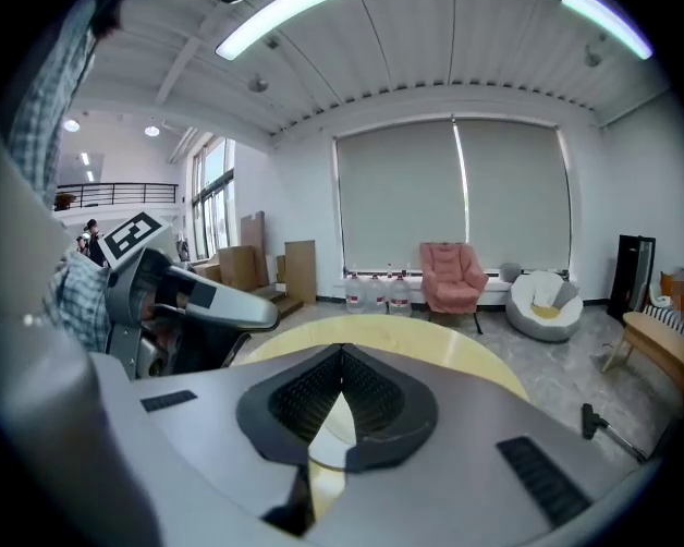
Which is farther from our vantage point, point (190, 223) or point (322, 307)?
point (190, 223)

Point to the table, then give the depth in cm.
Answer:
[429, 336], 40.1 cm

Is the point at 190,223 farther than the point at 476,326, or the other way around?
the point at 190,223

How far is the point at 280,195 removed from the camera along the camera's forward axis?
2.44 meters

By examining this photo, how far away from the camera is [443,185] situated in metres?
1.66

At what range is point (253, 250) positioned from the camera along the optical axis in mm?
2516

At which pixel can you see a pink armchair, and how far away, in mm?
[451, 277], 1590 mm

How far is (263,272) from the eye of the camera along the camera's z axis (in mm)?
2562

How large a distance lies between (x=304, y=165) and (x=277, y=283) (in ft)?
6.53

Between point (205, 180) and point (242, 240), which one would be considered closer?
point (242, 240)

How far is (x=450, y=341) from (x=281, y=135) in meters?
3.27

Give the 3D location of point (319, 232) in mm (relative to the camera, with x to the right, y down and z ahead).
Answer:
(-324, -590, 2320)

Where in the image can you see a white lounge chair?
(544, 303)

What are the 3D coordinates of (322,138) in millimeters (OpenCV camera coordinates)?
(-281, -1964, 1978)

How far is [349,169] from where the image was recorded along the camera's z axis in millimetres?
2076

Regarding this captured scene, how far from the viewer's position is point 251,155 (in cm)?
253.0

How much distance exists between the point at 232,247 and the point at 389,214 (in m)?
2.24

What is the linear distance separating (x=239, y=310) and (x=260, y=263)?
8.930 feet

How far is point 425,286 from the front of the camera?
153.8 cm

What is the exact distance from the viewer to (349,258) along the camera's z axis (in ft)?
7.69
